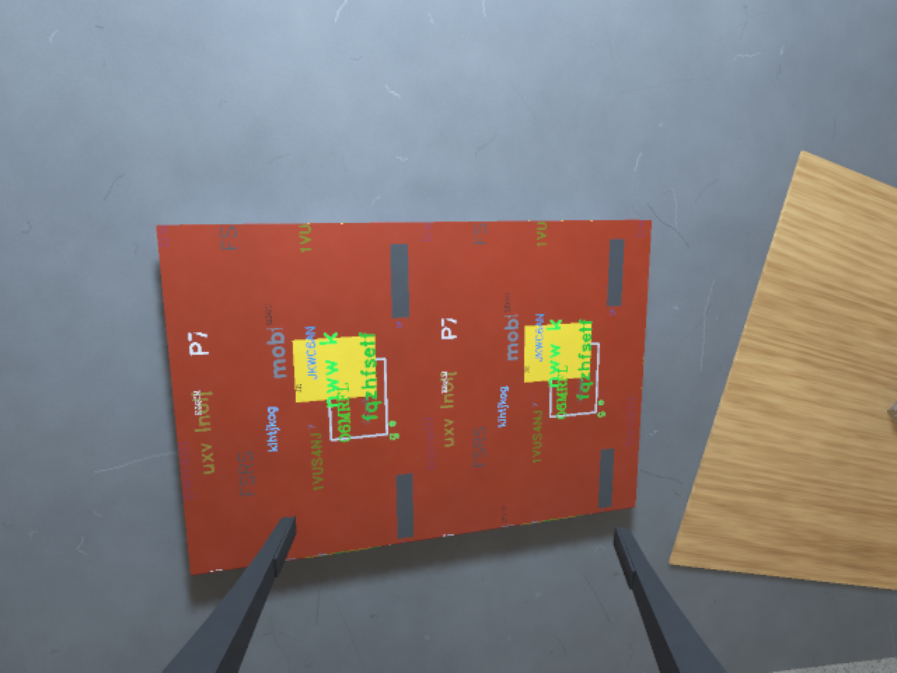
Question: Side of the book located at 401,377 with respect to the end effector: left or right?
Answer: Left

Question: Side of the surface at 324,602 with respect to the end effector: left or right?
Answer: Left

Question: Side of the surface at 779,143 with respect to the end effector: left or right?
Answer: Right

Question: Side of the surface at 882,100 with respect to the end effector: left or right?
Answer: Right

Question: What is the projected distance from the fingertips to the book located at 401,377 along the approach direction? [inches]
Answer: 4.0 inches

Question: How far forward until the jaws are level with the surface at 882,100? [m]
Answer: 0.217 meters

